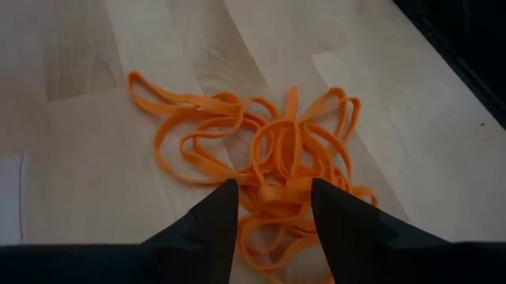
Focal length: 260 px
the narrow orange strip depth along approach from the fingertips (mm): 29
